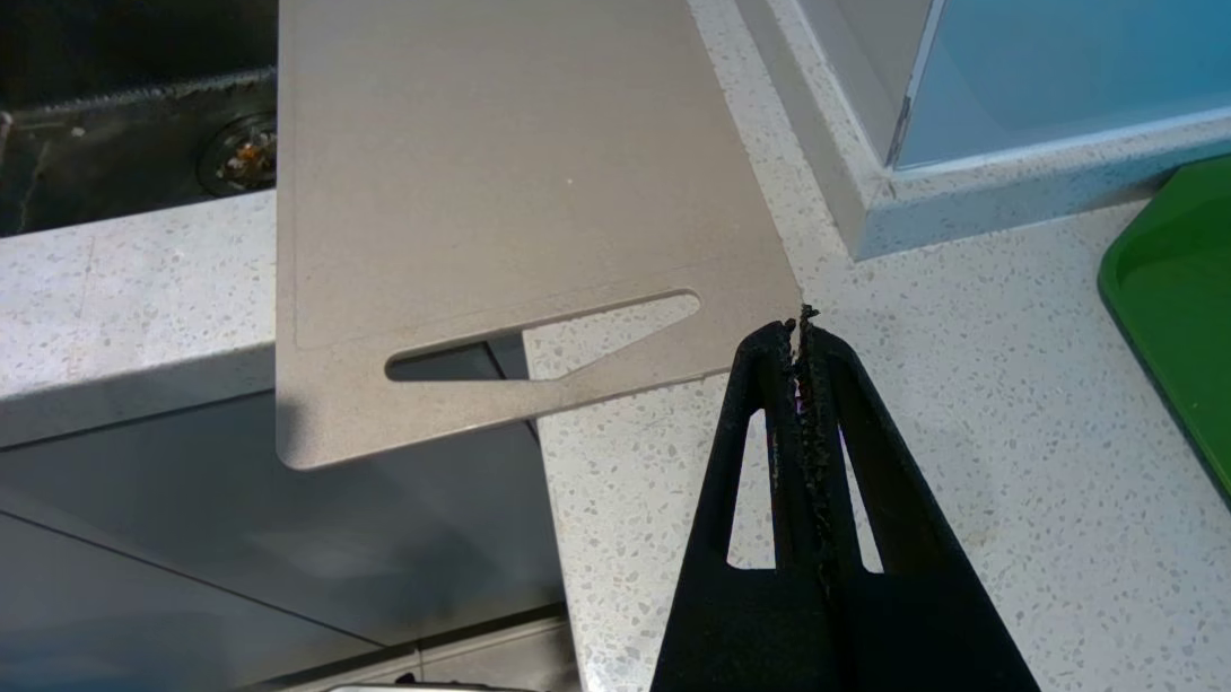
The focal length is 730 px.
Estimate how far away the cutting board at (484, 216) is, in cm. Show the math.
Real size ≈ 26.2 cm
Edge pixels: (278, 216), (769, 216)
Size in pixels = 769 - 278 = 491 px
Depth = focal length * real size / size in pixels = 730 * 26.2 / 491 = 39.0 cm
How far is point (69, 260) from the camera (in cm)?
38.2
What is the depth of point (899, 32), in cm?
29.3
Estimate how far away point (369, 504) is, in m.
0.578
